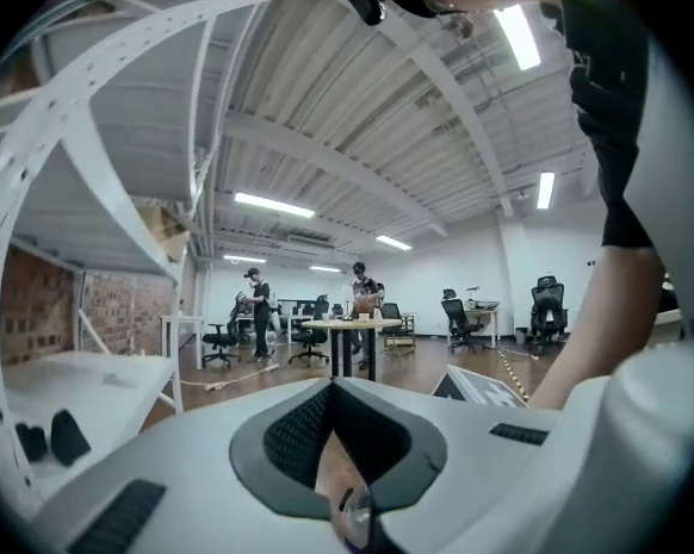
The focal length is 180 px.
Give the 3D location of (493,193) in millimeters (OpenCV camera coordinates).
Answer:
(3016, -1727, 2998)

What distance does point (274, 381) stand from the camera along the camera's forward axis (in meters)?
1.909

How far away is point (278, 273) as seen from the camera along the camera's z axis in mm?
4986

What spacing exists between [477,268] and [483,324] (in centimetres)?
152.0

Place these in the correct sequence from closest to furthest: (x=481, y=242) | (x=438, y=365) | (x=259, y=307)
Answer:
(x=438, y=365) → (x=259, y=307) → (x=481, y=242)

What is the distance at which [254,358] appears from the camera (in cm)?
285.3

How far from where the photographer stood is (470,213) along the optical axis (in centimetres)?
386.0

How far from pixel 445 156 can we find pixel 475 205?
183.9 centimetres

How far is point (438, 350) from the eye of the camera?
3221 millimetres

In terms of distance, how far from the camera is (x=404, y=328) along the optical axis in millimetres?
3544

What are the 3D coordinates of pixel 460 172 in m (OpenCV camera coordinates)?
(1.943, -1.783, 2.570)

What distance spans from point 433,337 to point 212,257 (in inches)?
263.64

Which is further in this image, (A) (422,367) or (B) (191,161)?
(A) (422,367)

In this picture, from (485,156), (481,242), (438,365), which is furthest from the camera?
(481,242)

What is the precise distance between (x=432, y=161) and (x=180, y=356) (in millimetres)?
5341

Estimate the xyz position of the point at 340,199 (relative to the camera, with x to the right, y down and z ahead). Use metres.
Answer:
(-0.117, -1.514, 3.364)

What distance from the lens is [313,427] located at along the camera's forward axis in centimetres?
7.2

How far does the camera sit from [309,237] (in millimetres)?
4839

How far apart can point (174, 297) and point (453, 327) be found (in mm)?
3867

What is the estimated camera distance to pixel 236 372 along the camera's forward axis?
6.846 feet

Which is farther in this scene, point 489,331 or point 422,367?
point 489,331

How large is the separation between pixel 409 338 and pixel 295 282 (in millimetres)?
3420

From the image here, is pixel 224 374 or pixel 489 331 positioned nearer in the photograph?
pixel 224 374
